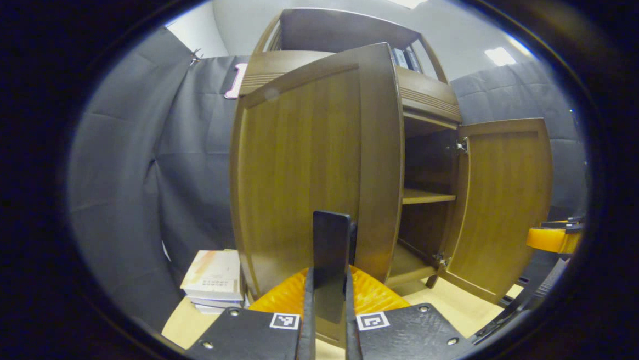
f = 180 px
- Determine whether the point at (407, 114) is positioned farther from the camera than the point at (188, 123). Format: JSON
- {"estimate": false}
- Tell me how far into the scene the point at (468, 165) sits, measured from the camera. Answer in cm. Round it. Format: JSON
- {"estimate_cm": 7}
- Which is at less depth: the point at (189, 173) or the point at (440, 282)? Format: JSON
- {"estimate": "point at (440, 282)"}
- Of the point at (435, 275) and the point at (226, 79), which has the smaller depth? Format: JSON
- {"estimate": "point at (435, 275)"}
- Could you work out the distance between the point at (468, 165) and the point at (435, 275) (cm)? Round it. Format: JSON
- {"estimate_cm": 8}
